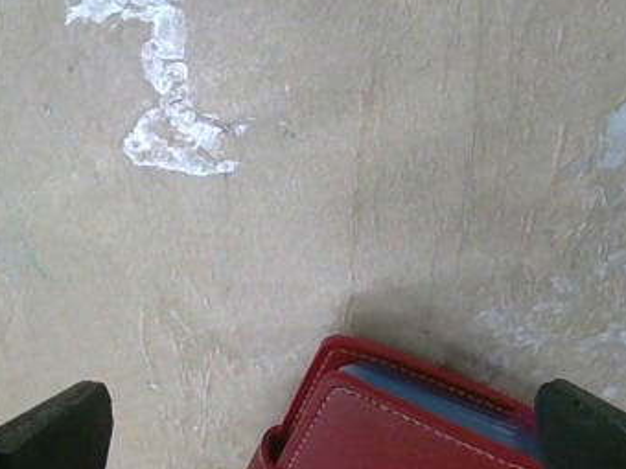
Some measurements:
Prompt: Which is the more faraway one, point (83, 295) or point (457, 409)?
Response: Point (83, 295)

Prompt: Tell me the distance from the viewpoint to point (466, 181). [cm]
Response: 18.2 cm

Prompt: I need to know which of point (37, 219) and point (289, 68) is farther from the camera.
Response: Point (37, 219)

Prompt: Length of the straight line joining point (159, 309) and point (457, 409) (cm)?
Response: 9.6 cm

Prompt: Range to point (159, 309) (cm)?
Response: 22.5 cm

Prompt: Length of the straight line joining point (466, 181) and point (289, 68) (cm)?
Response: 5.2 cm

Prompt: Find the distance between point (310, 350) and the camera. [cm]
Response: 21.5 cm

